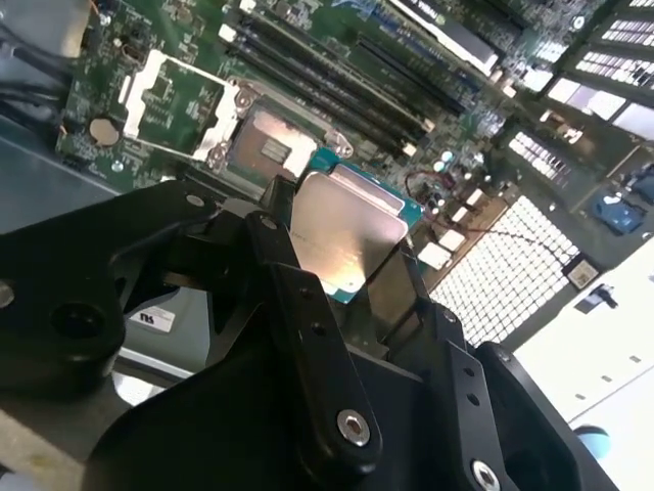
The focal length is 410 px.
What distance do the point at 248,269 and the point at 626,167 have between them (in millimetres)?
206

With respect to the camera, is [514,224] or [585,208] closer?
[585,208]

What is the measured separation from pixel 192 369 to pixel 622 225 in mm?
242

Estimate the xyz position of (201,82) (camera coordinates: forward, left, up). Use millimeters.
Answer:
(282, 87, 114)

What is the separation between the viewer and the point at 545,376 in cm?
48.4

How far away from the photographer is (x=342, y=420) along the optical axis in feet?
0.203

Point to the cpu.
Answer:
[342, 240]

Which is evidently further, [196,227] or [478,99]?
[478,99]

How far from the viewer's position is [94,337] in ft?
0.199

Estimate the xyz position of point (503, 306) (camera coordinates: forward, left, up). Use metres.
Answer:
(0.256, -0.112, -0.039)

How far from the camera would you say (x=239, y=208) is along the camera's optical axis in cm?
12.0

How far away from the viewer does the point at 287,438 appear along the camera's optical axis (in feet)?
0.215

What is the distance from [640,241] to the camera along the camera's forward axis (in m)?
0.184

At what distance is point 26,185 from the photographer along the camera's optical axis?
275 millimetres

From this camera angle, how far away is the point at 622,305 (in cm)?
42.5

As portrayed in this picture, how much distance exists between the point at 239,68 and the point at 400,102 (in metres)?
0.115

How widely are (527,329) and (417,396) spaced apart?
0.171 meters

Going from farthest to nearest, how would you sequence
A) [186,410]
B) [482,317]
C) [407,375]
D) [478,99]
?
1. [478,99]
2. [482,317]
3. [407,375]
4. [186,410]
